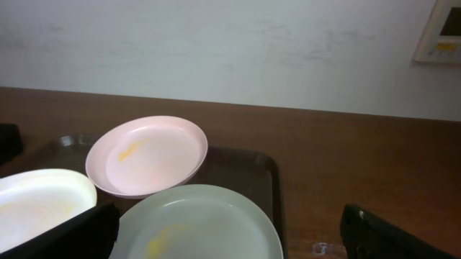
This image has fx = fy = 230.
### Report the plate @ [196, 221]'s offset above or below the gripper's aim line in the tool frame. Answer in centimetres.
The TCP, moving up or down in the end effector's frame to center on the plate @ [196, 221], needs to go 15.5 centimetres down.

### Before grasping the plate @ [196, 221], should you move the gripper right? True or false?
False

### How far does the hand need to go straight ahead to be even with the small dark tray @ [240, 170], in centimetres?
The small dark tray @ [240, 170] is 25.2 centimetres ahead.

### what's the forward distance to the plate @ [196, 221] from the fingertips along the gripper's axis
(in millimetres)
About 143 millimetres along the axis.

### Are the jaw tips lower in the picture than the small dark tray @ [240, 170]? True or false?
True.

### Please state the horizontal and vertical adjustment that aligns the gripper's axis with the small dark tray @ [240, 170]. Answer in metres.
To center the small dark tray @ [240, 170] on the tool axis, the gripper moves 0.019 metres to the right and 0.152 metres down.

